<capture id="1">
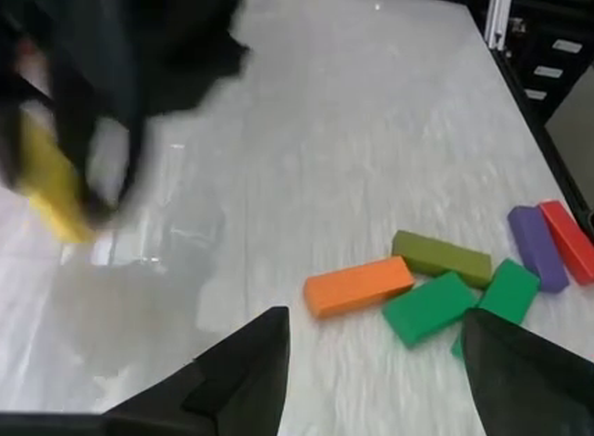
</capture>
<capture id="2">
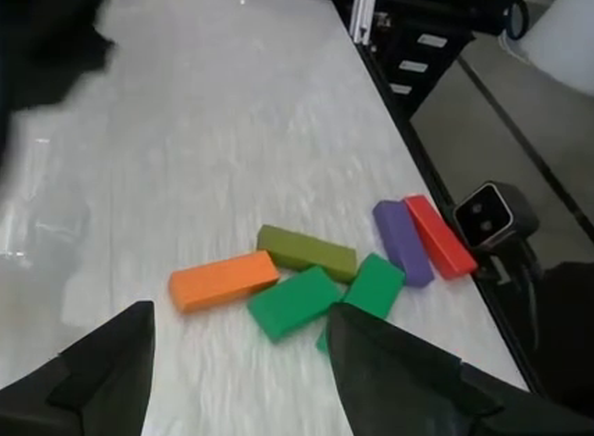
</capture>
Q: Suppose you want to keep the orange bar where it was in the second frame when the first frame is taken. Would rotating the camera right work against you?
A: No.
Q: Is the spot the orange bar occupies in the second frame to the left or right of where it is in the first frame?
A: Left.
